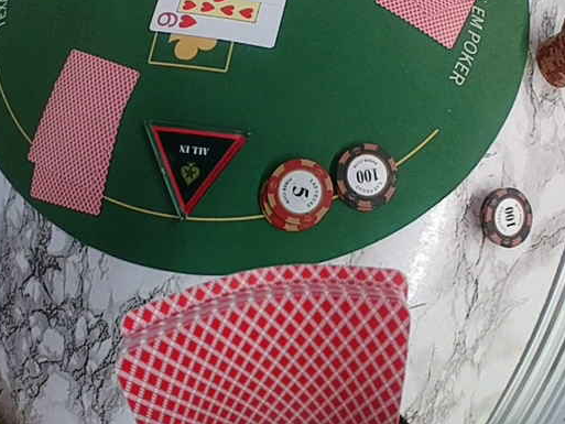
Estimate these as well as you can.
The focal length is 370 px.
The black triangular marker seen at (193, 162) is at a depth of nine inches.
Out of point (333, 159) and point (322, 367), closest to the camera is point (322, 367).
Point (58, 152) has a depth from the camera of nine inches.
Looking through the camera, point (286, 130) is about nine inches away.
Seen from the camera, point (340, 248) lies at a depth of nine inches.
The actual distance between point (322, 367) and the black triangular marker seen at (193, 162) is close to seven inches.
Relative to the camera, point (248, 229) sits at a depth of nine inches.
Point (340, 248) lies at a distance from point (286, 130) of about three inches.
